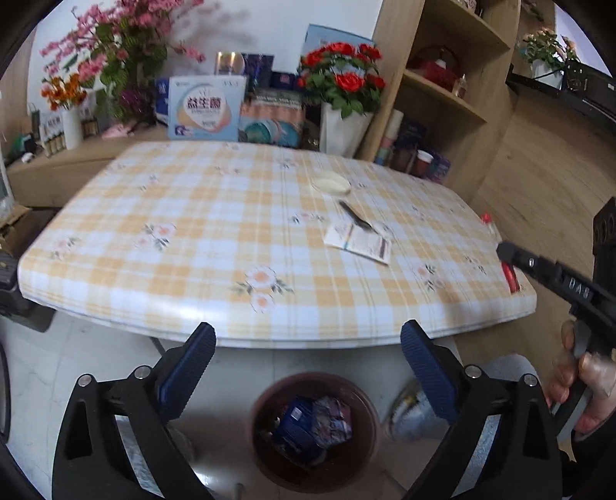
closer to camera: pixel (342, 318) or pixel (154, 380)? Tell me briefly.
Closer: pixel (154, 380)

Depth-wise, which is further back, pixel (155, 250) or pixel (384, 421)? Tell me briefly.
Pixel (384, 421).

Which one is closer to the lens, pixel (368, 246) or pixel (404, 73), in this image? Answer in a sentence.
Pixel (368, 246) is nearer.

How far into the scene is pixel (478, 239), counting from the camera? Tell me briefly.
Looks like 21.3 inches.

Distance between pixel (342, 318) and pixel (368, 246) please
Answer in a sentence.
I get 5.4 inches.

